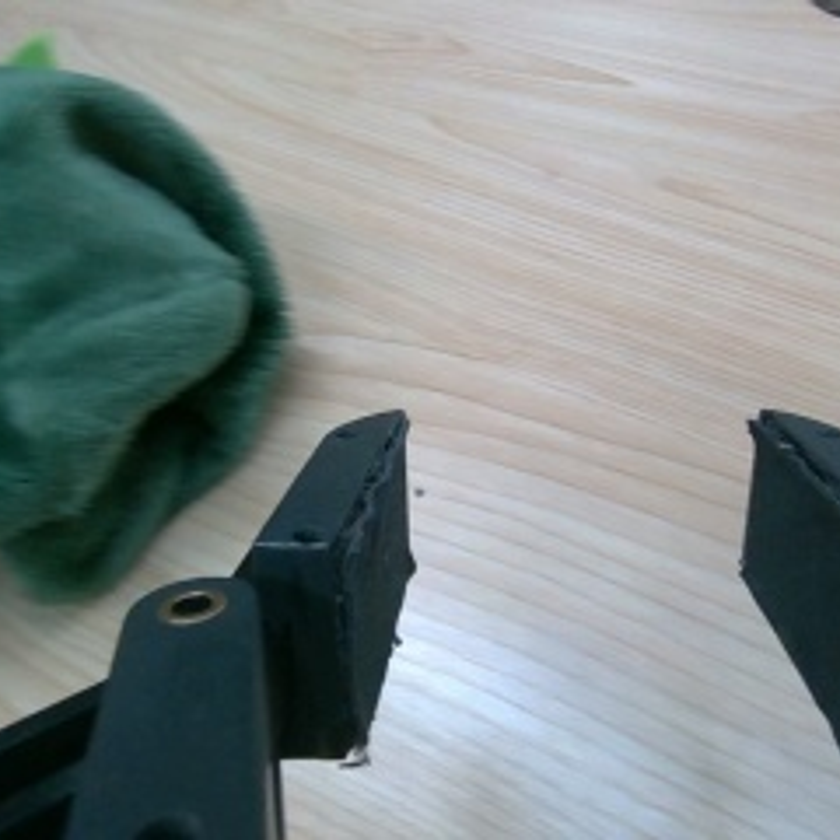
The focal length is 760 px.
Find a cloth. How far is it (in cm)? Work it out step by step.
Pixel: (29, 316)
Opposite edges: (31, 71), (31, 586)
Span in pixels = 586 - 71 = 515 px
Physical span: about 10.4 cm
Depth = focal length * physical span / span in pixels = 760 * 10.4 / 515 = 15.3 cm
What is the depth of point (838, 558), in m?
0.079
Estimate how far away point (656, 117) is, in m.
0.270
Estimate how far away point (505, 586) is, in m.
0.163
